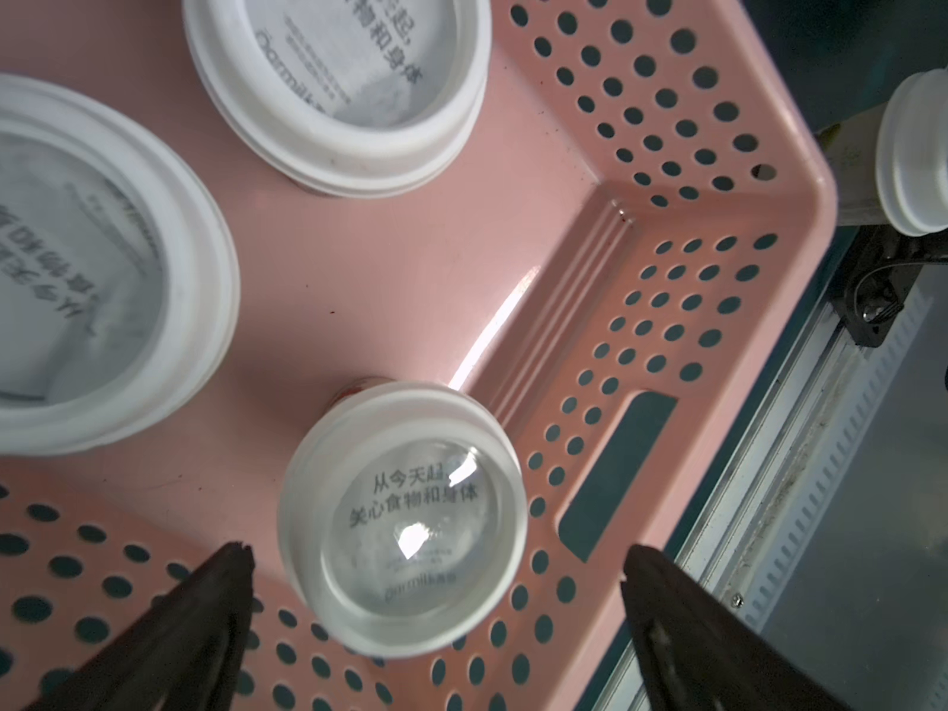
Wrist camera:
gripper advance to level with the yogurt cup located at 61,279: 17 mm
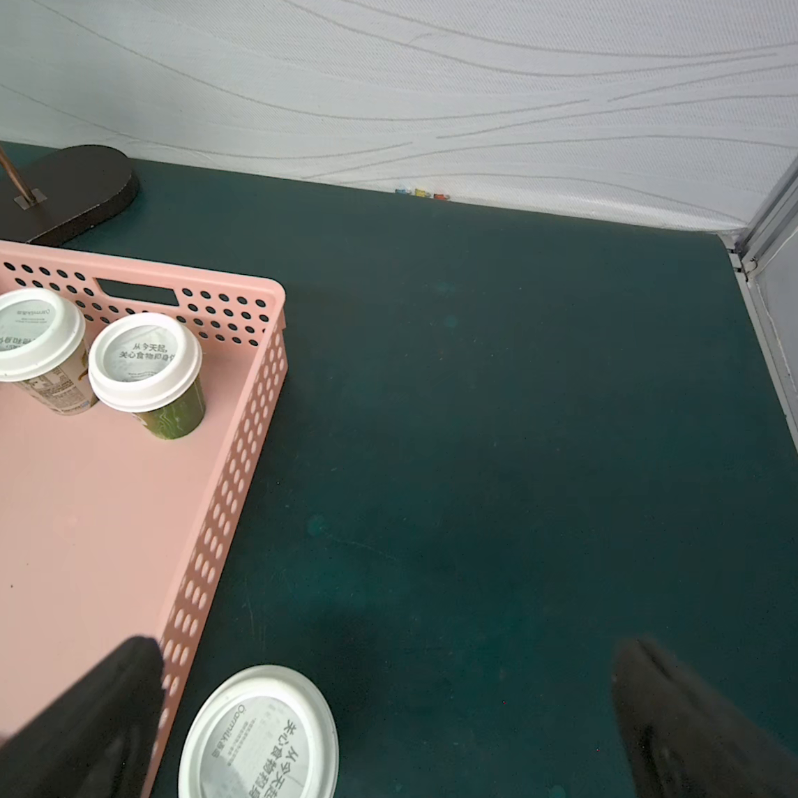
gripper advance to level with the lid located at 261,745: 64 mm
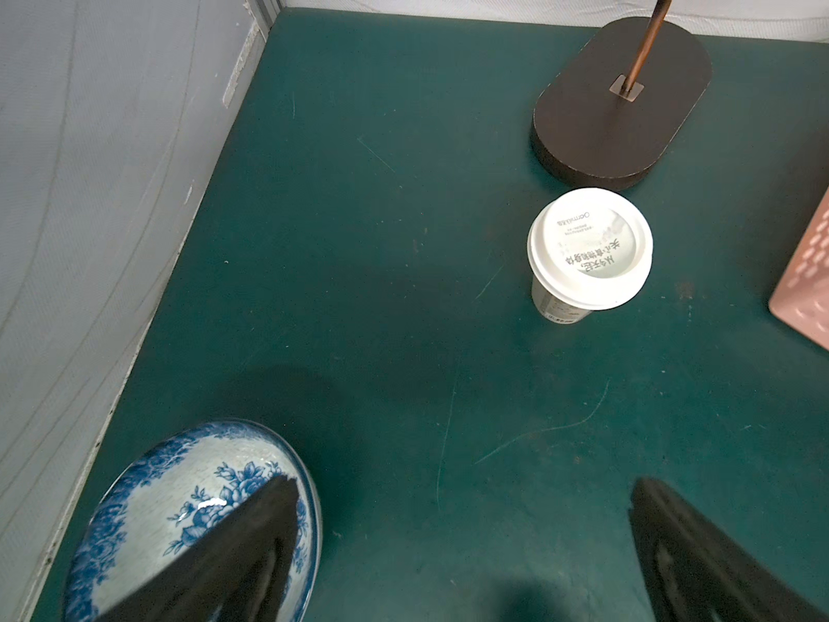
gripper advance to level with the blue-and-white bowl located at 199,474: 79 mm
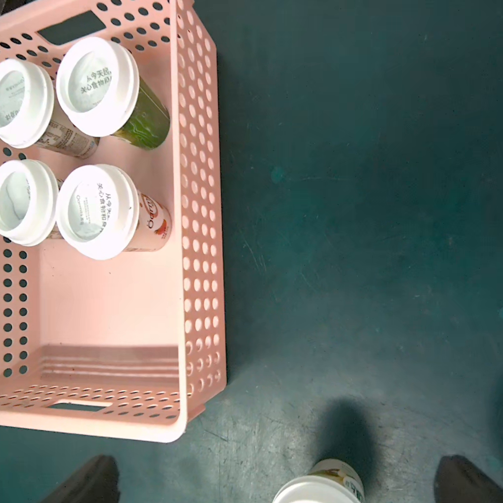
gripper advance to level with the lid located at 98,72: 266 mm
